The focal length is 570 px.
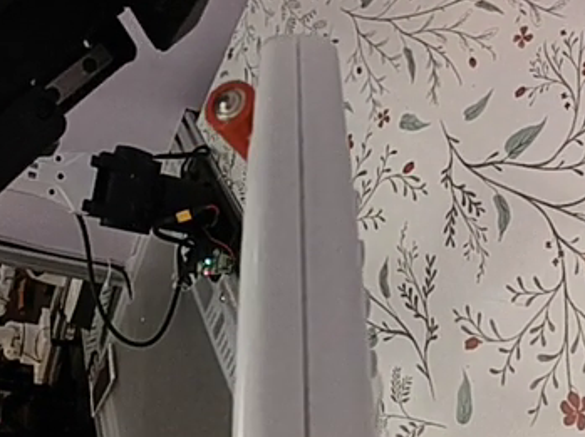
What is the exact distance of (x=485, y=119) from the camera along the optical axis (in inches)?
13.14

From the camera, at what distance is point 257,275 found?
0.072 meters

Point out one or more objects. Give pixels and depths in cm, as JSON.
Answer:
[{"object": "remote", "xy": [295, 329], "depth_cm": 6.7}]

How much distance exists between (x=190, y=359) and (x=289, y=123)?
0.588 metres

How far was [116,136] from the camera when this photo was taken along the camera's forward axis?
2.670ft

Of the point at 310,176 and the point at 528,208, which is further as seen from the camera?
the point at 528,208

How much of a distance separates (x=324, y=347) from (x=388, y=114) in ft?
1.212

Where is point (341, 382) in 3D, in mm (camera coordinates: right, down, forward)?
(5, 19, 64)

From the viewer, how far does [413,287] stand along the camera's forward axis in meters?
0.362

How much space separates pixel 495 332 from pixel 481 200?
79 millimetres

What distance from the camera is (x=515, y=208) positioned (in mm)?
303

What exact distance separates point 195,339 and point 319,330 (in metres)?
0.590

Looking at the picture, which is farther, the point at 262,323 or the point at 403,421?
the point at 403,421

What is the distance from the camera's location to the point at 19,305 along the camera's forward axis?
1.373 meters

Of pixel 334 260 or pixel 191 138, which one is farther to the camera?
pixel 191 138

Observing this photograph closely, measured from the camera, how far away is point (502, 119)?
12.66 inches

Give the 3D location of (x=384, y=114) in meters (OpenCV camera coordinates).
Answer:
(0.069, -0.078, 0.423)

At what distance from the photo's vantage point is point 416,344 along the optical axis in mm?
350
